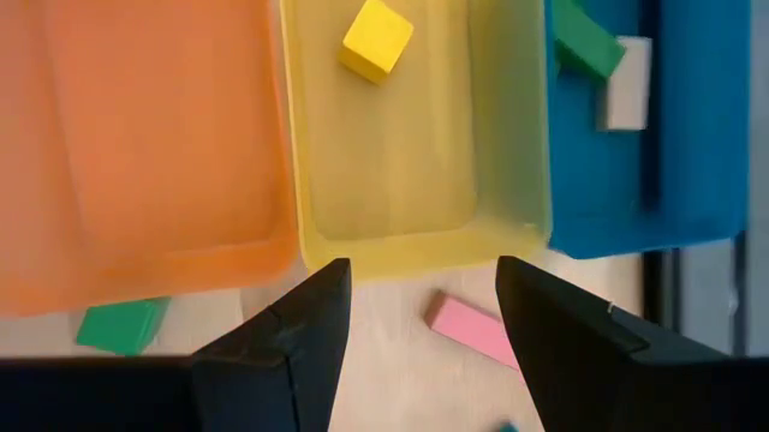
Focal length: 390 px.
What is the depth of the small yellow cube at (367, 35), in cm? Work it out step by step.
True span ≈ 3.0 cm
Edge pixels: (351, 26), (399, 54)
Span in the image = sqrt((399 - 351)^2 + (54 - 26)^2) = 56 px
Depth = focal length * true span / span in the image = 390 * 3.0 / 56 = 20.9 cm
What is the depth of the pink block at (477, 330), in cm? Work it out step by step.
True span ≈ 2.5 cm
Edge pixels: (469, 347), (486, 313)
Span in the image = sqrt((486 - 469)^2 + (347 - 313)^2) = 38 px
Depth = focal length * true span / span in the image = 390 * 2.5 / 38 = 25.7 cm
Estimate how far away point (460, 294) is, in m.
0.267
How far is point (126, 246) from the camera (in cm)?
22.0
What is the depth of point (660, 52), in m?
0.263
